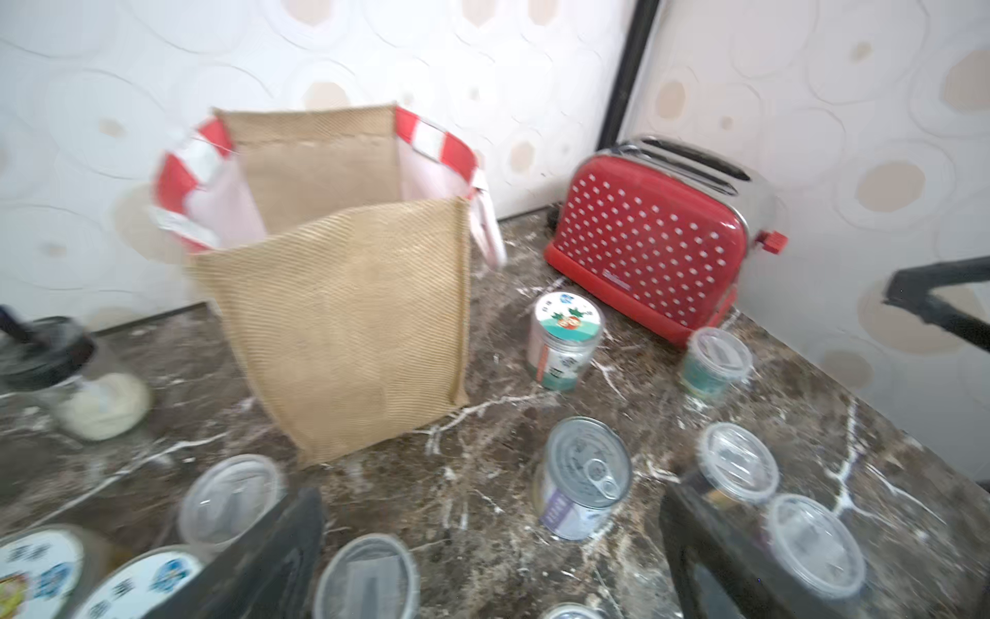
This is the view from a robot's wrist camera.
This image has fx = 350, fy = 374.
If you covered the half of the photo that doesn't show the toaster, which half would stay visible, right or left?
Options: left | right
right
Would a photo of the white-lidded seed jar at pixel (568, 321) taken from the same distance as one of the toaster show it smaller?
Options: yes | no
yes
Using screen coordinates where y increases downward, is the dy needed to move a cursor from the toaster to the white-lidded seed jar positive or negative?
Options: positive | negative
positive
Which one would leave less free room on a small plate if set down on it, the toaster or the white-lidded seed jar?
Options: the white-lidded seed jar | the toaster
the toaster
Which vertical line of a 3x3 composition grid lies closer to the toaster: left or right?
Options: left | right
right
